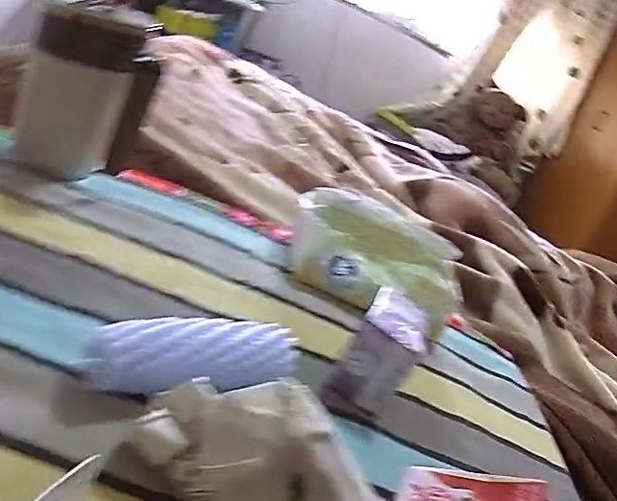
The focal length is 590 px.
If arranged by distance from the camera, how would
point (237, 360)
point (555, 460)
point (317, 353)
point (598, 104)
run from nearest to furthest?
point (237, 360) < point (317, 353) < point (555, 460) < point (598, 104)

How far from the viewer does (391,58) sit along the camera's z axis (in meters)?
2.71

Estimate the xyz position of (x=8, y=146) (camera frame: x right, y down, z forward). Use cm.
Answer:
(-23.1, -9.5, 42.9)

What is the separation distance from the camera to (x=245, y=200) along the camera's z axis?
2.199 feet

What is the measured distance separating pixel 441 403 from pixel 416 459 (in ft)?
0.26

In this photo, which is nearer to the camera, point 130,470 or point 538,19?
point 130,470

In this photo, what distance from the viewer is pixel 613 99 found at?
2271 millimetres

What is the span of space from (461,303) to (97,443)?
2.091 ft

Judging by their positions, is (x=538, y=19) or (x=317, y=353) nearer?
(x=317, y=353)

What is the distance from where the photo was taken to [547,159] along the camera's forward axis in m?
2.67

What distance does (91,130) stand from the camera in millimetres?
388

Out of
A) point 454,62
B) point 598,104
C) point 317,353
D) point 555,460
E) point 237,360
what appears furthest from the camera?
point 454,62

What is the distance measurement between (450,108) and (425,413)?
7.990 feet

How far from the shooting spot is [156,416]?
0.671ft

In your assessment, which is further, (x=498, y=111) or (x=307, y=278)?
(x=498, y=111)

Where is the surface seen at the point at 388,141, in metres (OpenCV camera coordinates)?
(0.248, -0.332, 1.752)

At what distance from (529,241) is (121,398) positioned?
95.2cm

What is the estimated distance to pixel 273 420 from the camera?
0.635 feet

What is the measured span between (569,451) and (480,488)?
1.487ft

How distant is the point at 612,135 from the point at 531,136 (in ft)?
1.68

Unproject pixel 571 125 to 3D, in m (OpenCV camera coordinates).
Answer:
(1.248, -0.653, 2.565)

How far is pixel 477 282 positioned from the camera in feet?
2.66

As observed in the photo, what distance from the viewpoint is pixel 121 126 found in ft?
1.28
